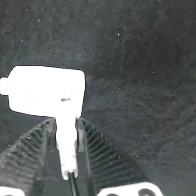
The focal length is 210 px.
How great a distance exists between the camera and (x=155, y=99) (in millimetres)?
160

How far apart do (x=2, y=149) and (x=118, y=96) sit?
115 mm

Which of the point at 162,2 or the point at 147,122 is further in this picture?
the point at 147,122

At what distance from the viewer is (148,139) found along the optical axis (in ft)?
0.609

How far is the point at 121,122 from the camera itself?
173mm

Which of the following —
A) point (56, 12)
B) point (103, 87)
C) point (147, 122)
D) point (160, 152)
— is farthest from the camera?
point (160, 152)

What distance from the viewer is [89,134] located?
117 mm

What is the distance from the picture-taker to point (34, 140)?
10.6cm

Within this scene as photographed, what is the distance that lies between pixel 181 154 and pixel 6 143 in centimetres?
15.5

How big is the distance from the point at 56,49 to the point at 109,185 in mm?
87

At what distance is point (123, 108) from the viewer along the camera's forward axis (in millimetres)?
164

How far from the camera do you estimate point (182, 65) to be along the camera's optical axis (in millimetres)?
145

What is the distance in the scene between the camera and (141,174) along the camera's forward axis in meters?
0.089

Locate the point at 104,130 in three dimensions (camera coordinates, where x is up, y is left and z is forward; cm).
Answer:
(-2.6, -0.6, 17.7)

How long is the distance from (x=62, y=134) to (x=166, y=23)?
0.088m

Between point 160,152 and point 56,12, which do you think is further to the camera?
point 160,152

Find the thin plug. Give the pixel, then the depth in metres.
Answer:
(66, 154), 0.117 metres

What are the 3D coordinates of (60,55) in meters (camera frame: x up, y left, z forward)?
(0.027, 0.024, 0.135)

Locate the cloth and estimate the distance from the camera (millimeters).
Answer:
[165,55], 140 millimeters
